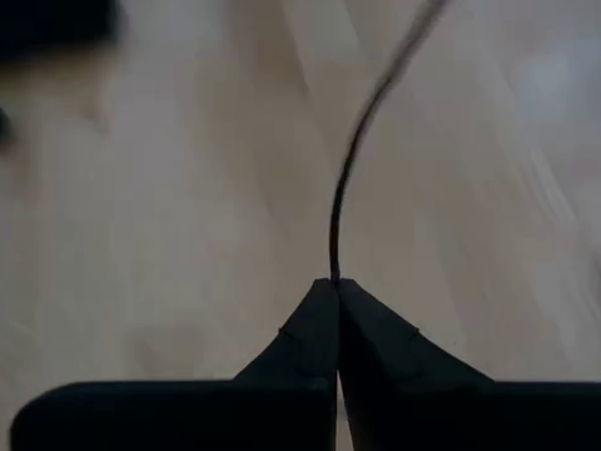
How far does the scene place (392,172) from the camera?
24.1 centimetres

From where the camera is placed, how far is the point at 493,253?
8.83 inches

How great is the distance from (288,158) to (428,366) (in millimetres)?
195

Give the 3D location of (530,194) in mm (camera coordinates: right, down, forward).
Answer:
(134, -18, 236)

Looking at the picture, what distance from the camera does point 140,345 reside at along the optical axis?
0.680ft

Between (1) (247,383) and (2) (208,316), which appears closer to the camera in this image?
(1) (247,383)

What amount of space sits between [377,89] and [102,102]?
0.576 feet

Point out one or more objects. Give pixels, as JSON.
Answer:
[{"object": "cord", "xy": [353, 149]}]

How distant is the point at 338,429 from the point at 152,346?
0.332ft

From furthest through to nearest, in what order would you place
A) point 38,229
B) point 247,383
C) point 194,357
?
point 38,229 → point 194,357 → point 247,383

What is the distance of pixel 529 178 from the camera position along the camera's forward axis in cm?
24.0

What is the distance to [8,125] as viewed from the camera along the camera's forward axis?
252 millimetres

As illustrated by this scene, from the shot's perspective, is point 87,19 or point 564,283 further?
point 87,19

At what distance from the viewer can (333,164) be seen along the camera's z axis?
0.798 feet

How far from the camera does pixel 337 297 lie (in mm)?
93

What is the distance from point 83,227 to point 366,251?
159mm

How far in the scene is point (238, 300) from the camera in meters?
0.21

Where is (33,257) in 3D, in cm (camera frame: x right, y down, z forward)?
(-14.7, 1.8, 22.3)
